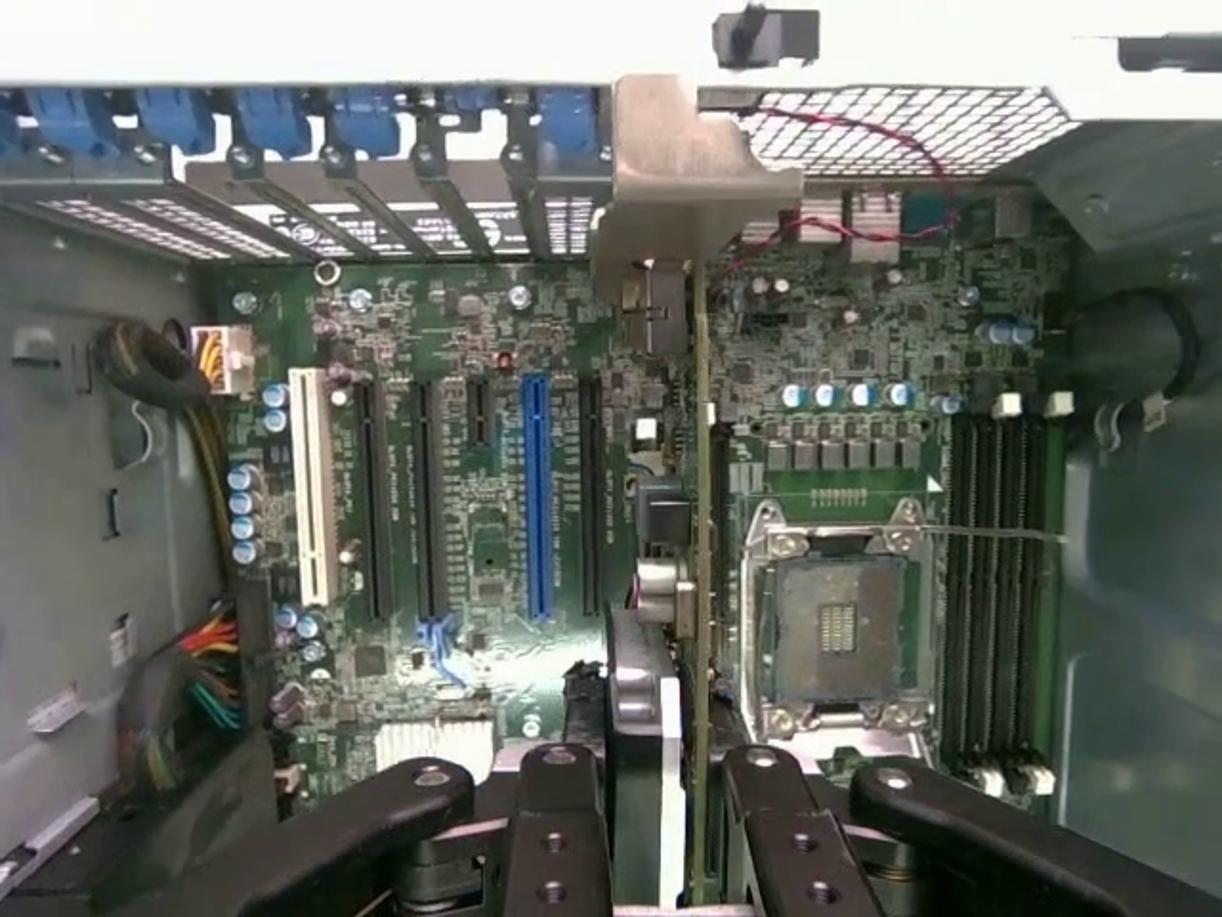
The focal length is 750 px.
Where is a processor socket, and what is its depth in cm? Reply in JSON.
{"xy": [841, 614], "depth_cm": 29.4}
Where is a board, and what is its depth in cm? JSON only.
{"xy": [478, 478], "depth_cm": 28.3}
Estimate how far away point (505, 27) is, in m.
0.126
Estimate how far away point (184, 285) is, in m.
0.262
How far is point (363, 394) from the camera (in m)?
0.271
